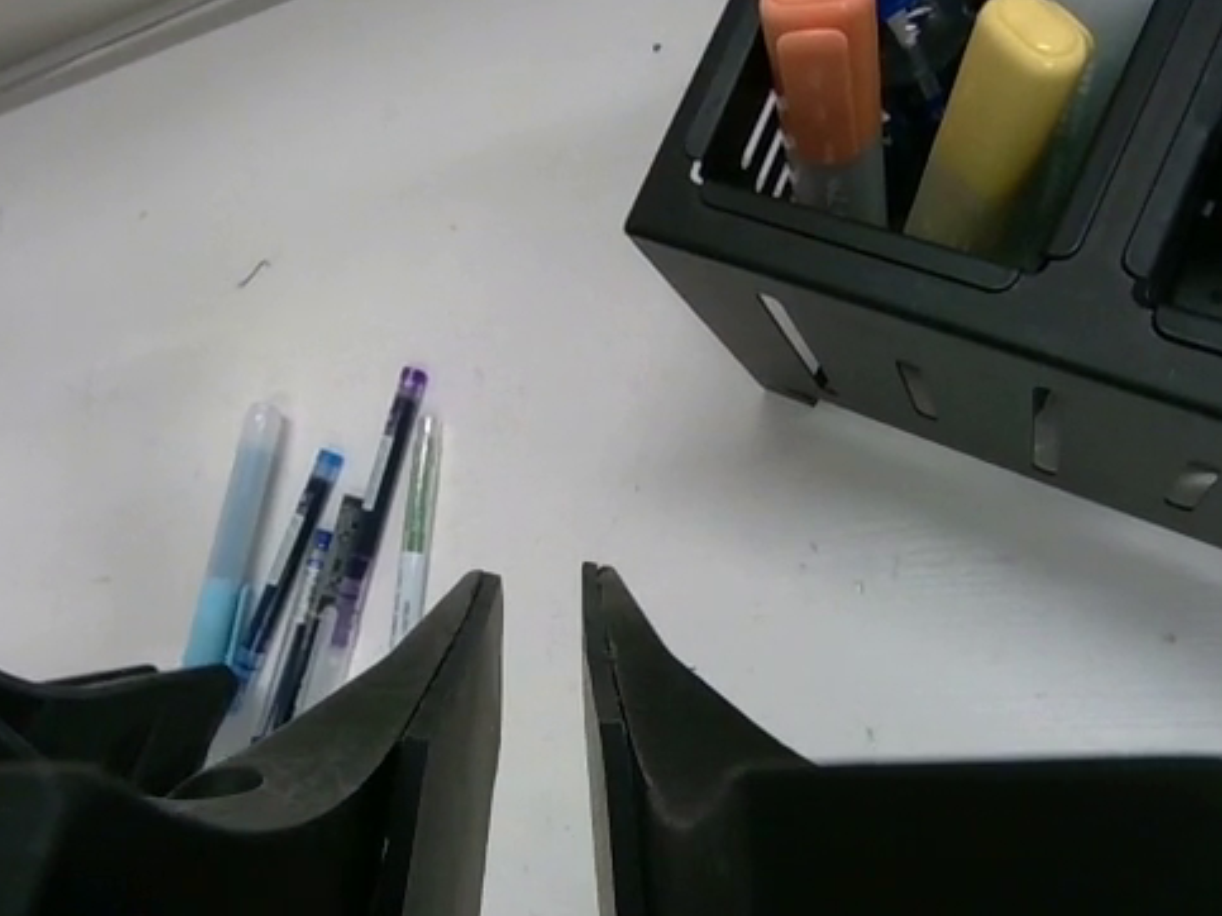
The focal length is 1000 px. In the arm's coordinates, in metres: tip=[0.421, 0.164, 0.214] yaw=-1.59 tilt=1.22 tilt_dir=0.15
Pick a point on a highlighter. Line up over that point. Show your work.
Highlighter: at (1030, 49)
Going straight down, the gripper lands at: (815, 684)
Offset right in the image ≈ 0.081 m
Offset up in the image ≈ 0.103 m
Image right, in the arm's axes = (cos(yaw), sin(yaw)) = (cos(-1.59), sin(-1.59)) = (-0.019, -1.000)
Image up, in the arm's axes = (-sin(yaw), cos(yaw)) = (1.000, -0.019)
Move = offset right × image right + offset up × image up = 0.081 × (-0.019, -1.000) + 0.103 × (1.000, -0.019) = (0.101, -0.083) m
Target = tip + move = (0.421, 0.164) + (0.101, -0.083) = (0.522, 0.081) m
Length of the move = √(0.101² + (-0.083)²) = 0.131 m
Lined up before the move (within 0.02 m)? 0.131 ≥ 0.02, so no
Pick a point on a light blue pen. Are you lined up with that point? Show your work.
Light blue pen: at (226, 590)
Going straight down, the gripper lands at: (815, 684)
Offset right in the image ≈ -0.226 m
Offset up in the image ≈ 0.047 m
Image right, in the arm's axes = (cos(yaw), sin(yaw)) = (cos(-1.59), sin(-1.59)) = (-0.019, -1.000)
Image up, in the arm's axes = (-sin(yaw), cos(yaw)) = (1.000, -0.019)
Move = offset right × image right + offset up × image up = -0.226 × (-0.019, -1.000) + 0.047 × (1.000, -0.019) = (0.051, 0.225) m
Target = tip + move = (0.421, 0.164) + (0.051, 0.225) = (0.472, 0.389) m
Length of the move = √(0.051² + 0.225²) = 0.231 m
Lined up (within 0.02 m)? 0.231 ≥ 0.02, so no
